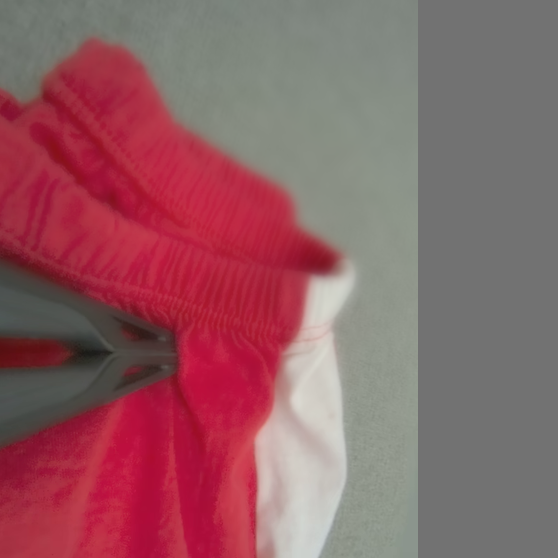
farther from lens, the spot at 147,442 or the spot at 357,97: The spot at 357,97.
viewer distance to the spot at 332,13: 183 mm.
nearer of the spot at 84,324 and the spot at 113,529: The spot at 84,324.
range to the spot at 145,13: 123 mm.
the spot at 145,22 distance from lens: 123 mm.
